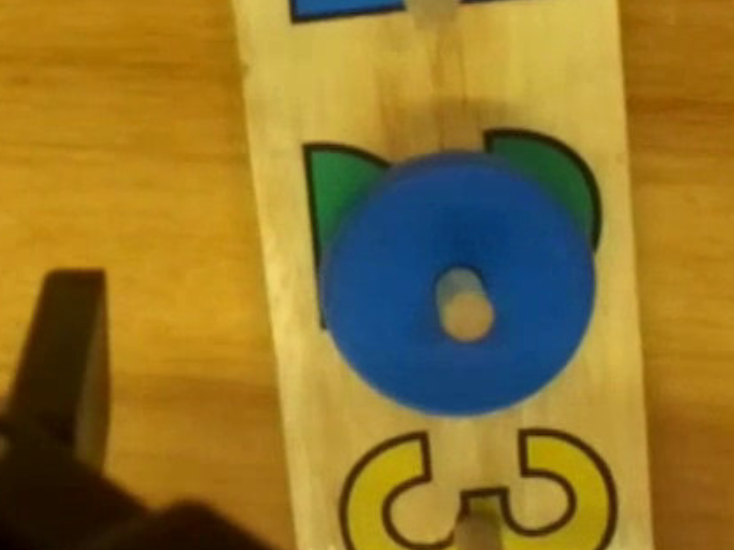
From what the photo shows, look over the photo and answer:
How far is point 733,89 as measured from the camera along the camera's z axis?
7.86 inches

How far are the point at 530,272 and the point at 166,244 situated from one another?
5.7cm

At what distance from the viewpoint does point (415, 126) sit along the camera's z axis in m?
0.197

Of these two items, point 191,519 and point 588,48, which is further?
point 588,48

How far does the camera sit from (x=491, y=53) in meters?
0.194

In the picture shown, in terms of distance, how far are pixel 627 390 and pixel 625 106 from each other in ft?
0.144

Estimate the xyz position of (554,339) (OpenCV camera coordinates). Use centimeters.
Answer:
(2.6, 0.9, 18.8)

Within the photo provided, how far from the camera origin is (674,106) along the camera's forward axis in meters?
0.200

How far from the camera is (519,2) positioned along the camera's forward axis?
193 millimetres

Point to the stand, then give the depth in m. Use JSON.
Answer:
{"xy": [318, 78], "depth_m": 0.195}

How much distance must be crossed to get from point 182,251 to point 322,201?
2.4cm

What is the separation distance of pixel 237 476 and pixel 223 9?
76mm

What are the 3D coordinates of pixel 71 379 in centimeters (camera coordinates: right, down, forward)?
(-2.9, 1.0, 12.5)

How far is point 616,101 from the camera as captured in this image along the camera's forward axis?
0.646ft

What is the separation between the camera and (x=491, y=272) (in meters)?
0.186

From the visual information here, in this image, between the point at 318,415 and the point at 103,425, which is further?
the point at 318,415

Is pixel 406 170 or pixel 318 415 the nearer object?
pixel 406 170

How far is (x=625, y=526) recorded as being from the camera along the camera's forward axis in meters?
0.212
